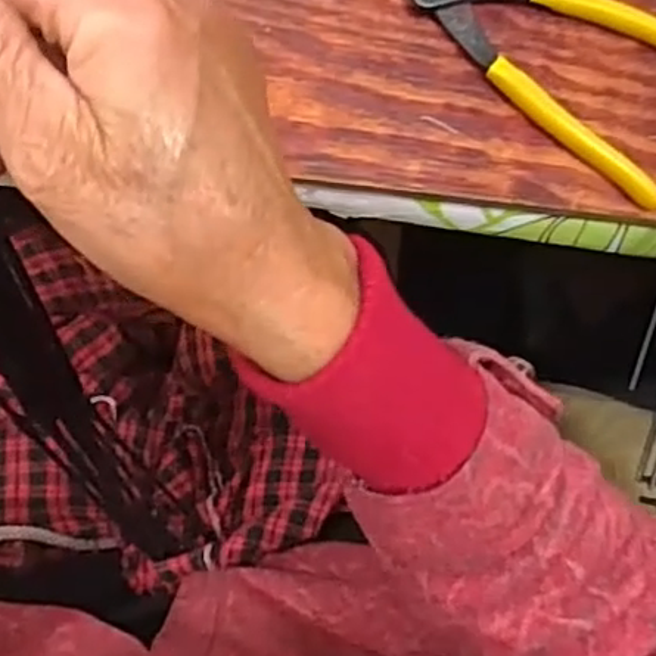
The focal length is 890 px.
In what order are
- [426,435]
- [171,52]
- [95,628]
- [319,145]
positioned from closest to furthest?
[171,52] → [426,435] → [319,145] → [95,628]

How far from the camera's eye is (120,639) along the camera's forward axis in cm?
45.1

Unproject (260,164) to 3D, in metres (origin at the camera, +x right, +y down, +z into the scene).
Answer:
(-0.018, -0.043, 0.230)

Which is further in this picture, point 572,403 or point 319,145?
point 572,403

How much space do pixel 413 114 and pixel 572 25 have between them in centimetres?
9.9

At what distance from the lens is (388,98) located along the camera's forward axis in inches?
16.91

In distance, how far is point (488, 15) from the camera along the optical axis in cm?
44.1

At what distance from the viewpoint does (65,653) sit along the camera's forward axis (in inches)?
18.41

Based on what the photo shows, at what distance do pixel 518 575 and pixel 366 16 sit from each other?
0.916ft

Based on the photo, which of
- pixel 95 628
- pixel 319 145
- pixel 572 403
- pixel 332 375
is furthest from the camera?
pixel 572 403

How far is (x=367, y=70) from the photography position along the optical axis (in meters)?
0.430

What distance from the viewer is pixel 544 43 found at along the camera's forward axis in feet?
1.457

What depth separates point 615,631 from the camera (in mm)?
297

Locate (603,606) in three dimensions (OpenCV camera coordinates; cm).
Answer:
(8.7, 8.7, 29.3)

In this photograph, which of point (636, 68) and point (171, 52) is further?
point (636, 68)

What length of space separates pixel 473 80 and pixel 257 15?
0.112 m

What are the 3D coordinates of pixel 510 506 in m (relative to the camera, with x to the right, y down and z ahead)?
(0.055, 0.053, 0.275)

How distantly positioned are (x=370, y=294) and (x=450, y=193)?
0.197 meters

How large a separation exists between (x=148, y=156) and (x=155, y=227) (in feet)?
0.058

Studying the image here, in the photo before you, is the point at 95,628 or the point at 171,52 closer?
the point at 171,52

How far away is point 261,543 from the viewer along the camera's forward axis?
20.92 inches

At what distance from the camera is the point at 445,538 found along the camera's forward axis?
281mm

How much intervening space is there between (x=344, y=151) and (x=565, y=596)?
0.226 metres
